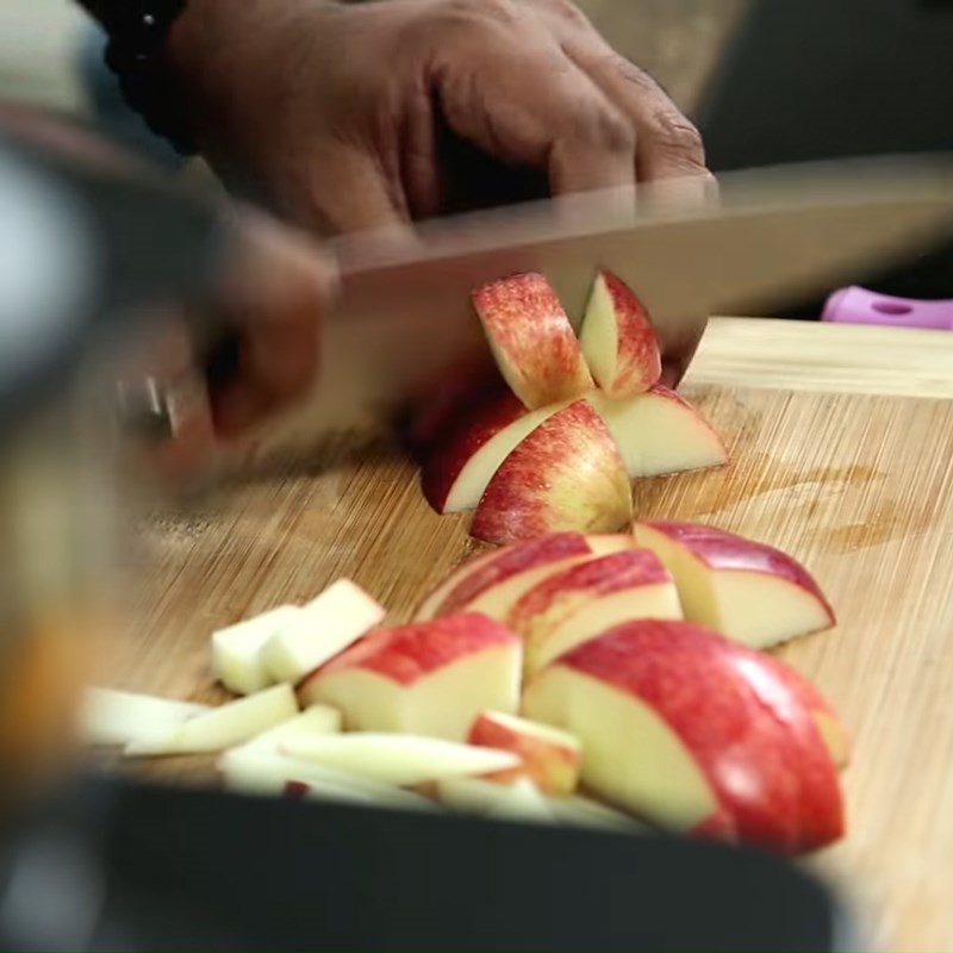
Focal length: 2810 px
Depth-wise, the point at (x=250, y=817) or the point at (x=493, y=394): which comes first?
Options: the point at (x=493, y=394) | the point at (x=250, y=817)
the point at (x=250, y=817)
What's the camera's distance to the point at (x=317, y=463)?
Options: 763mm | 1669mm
763mm
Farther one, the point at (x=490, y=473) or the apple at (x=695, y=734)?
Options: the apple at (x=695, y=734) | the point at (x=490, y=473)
the point at (x=490, y=473)
